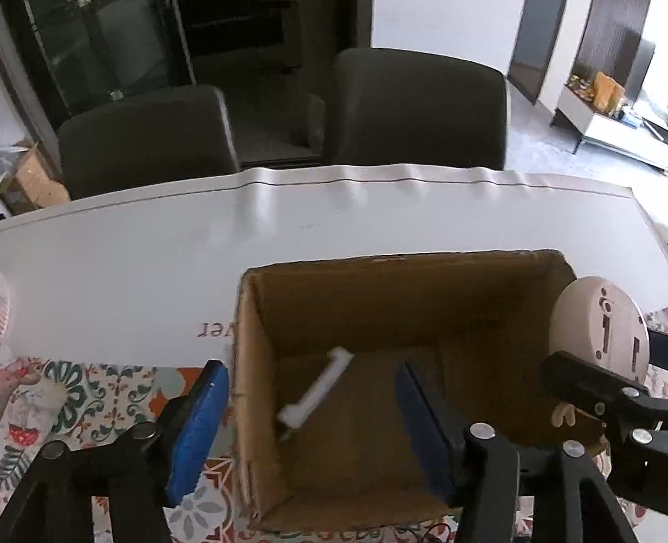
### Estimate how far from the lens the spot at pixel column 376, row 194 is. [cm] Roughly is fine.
46 centimetres.

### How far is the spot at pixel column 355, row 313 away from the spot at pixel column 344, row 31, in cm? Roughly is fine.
128 centimetres.

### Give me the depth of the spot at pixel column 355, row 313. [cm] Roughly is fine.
25 centimetres.

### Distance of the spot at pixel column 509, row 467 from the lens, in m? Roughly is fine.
0.06 metres.

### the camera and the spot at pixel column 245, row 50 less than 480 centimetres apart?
Yep.

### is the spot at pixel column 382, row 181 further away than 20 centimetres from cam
Yep.

